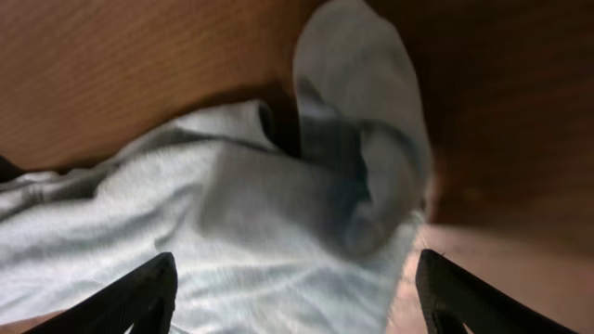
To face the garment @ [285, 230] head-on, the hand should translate 3 mm to the left and 5 mm up.
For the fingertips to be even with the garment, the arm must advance 17 mm.
